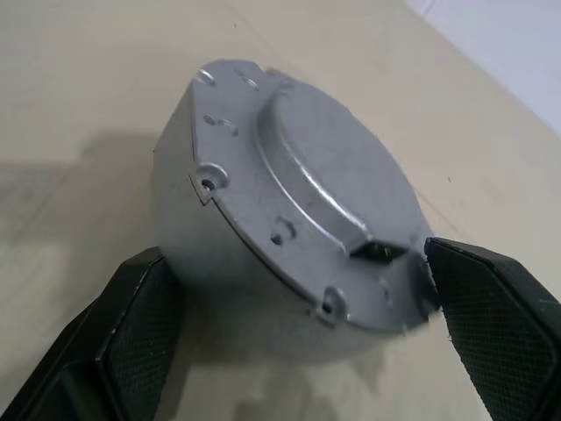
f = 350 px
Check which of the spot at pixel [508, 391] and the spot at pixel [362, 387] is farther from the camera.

The spot at pixel [362, 387] sits farther back.

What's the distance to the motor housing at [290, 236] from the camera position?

Somewhere near 70 mm.

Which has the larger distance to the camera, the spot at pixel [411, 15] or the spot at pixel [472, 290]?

The spot at pixel [411, 15], by depth.

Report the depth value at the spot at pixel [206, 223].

About 68 mm from the camera.

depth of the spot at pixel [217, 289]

I'd say 74 mm.

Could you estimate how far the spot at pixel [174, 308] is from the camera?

Roughly 87 mm.

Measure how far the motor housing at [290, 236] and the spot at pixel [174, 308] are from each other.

The distance is about 39 mm.

